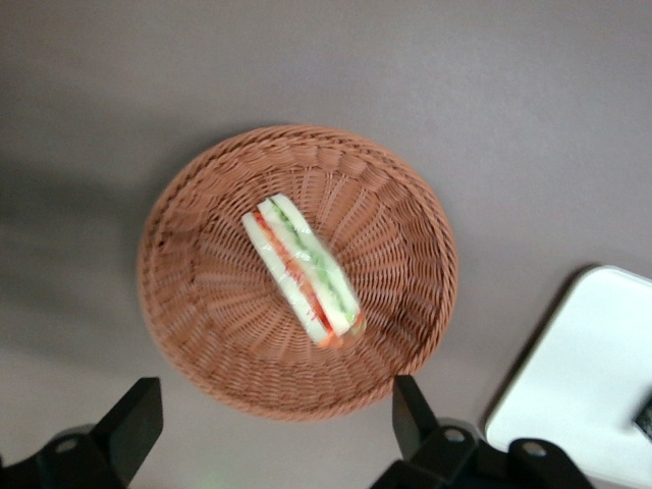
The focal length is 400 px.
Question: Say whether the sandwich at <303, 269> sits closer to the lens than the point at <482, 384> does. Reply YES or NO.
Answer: YES

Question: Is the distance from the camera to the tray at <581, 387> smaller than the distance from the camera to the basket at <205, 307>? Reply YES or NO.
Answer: NO

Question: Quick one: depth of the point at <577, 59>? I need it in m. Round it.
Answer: It's 0.36 m away.

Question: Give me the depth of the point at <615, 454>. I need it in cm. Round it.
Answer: I'd say 53 cm.

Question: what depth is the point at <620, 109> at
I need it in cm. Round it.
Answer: Roughly 38 cm from the viewpoint.

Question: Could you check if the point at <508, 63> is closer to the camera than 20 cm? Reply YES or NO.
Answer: NO

